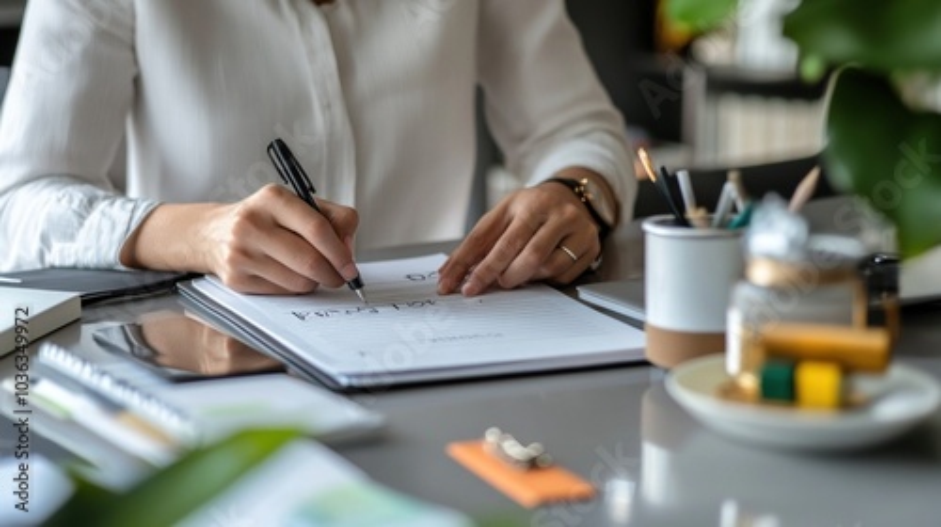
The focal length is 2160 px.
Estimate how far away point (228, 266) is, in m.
1.56
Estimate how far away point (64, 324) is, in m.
1.51
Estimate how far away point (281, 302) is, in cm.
154.1
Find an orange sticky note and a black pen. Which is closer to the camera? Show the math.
Orange sticky note: pixel (520, 479), depth ≈ 118.3 cm
Black pen: pixel (302, 189), depth ≈ 157.7 cm
Comparison: 118.3 < 157.7
Answer: orange sticky note
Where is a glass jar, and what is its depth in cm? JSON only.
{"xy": [793, 300], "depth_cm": 118.5}
